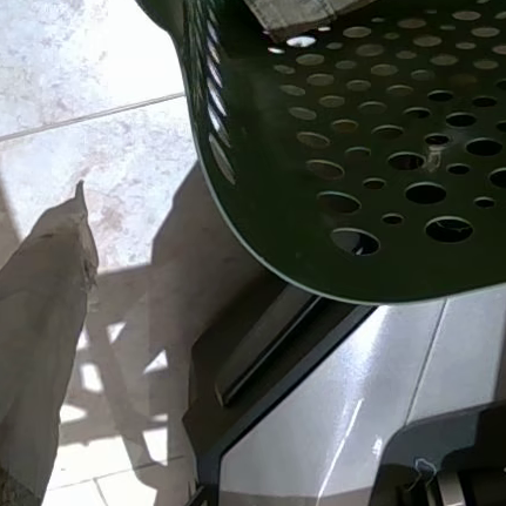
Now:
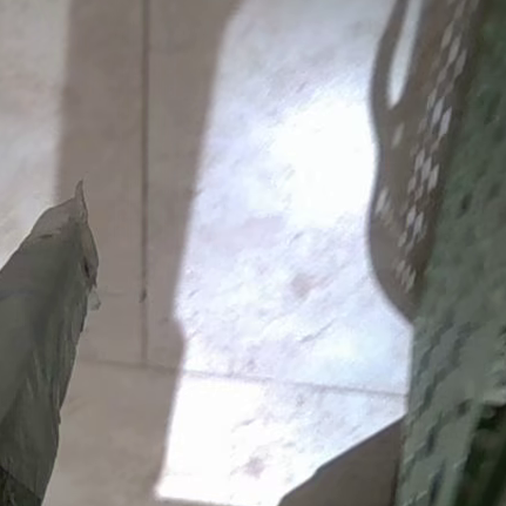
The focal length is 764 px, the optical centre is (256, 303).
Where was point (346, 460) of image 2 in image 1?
[196, 179]
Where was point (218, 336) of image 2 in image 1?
[13, 86]
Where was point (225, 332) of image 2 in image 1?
[19, 79]
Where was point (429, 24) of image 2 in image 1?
out of view
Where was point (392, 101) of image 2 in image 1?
out of view
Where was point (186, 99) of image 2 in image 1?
out of view
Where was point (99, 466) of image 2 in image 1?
out of view
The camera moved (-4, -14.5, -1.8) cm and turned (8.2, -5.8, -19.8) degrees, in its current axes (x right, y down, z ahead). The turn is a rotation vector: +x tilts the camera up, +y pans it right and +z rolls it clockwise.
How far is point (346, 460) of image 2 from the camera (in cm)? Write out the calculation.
In image 1: (196, 179)
Lens distortion: small
Corrected for the turn = (196, 179) rotated by (-8.2, 5.8, 19.8) degrees = (299, 288)
Parallax in y = 288 - 460 = -172 px
Pixels from centre = 288 - 303 = -15 px
Depth = (focal length * move down - pixels from centre * move ahead) / parallax = (764 * (-14.5) - (-15) * (-1.8)) / (-172) = (-11078 - 27) / (-172) = -11105 / (-172) = 64.6 cm
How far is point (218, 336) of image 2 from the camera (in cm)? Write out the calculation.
In image 1: (13, 86)
Lens distortion: small
Corrected for the turn = (13, 86) rotated by (-8.2, 5.8, 19.8) degrees = (165, 150)
Parallax in y = 150 - 336 = -186 px
Pixels from centre = 150 - 303 = -153 px
Depth = (focal length * move down - pixels from centre * move ahead) / parallax = (764 * (-14.5) - (-153) * (-1.8)) / (-186) = (-11078 - 275.4) / (-186) = -11353.4 / (-186) = 61.0 cm
